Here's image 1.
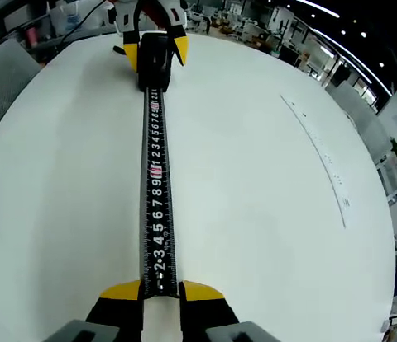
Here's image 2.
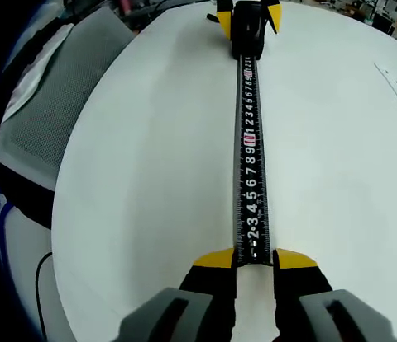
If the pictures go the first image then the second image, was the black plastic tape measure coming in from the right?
no
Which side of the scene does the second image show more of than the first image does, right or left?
left
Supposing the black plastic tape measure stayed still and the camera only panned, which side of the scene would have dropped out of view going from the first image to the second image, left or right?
right
